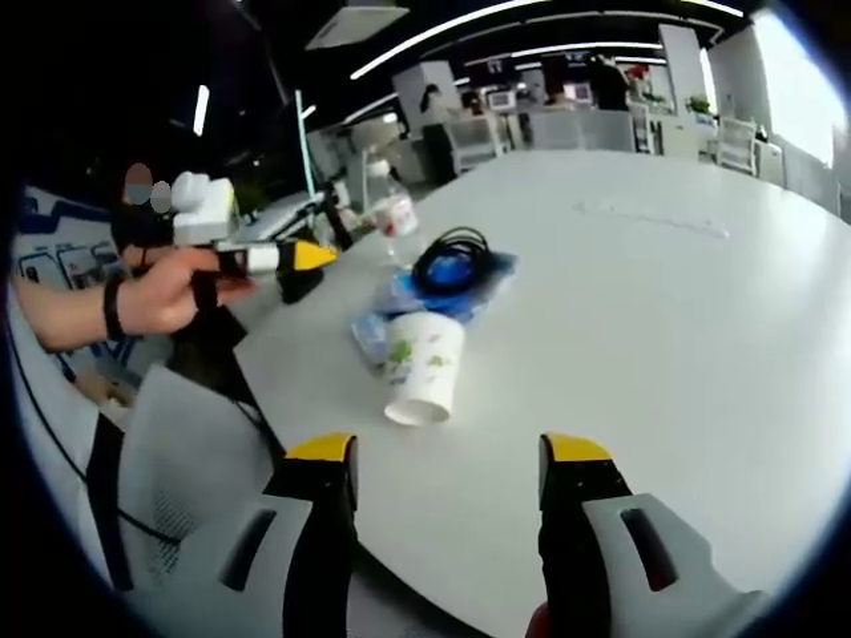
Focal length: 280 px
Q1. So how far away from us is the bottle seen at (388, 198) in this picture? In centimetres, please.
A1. 38

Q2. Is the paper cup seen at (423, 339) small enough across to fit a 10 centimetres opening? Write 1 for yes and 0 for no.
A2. 1

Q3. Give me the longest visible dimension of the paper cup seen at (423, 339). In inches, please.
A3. 4

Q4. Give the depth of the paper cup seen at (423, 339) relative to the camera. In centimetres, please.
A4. 23

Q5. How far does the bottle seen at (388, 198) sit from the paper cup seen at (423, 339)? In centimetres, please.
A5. 25

